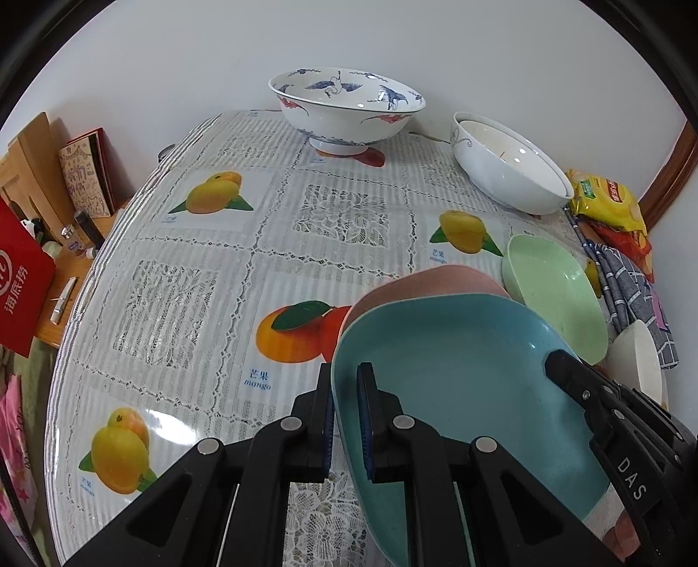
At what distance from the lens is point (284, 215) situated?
0.721 ft

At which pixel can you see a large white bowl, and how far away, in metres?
[506,170], 0.222 metres

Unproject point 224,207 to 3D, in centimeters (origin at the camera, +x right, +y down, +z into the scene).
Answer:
(-11.0, -8.8, 21.7)

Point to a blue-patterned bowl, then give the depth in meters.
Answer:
[345, 109], 0.192 meters

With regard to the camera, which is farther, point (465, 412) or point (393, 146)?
point (393, 146)

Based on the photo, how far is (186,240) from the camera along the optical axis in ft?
0.638

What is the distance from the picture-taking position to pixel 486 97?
28.5 cm

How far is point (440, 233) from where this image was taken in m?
0.229

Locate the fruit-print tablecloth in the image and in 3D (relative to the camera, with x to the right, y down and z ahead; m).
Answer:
[210,279], at (-0.100, -0.018, 0.182)

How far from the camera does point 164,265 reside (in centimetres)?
18.1

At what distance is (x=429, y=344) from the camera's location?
0.144m

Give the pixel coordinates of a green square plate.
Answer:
(554, 284)

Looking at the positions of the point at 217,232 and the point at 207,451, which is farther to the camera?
the point at 217,232

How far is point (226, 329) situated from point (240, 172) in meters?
0.175

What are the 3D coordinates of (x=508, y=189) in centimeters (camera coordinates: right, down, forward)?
(18.5, -12.9, 24.2)

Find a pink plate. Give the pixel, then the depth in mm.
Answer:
(441, 284), 181 mm

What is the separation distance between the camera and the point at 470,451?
0.214 feet

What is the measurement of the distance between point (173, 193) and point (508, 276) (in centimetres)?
33.1

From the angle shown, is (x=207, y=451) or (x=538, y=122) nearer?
(x=207, y=451)

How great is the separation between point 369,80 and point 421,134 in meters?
0.122

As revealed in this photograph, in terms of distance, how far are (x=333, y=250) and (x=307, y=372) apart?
0.319ft

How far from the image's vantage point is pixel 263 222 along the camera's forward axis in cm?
21.3
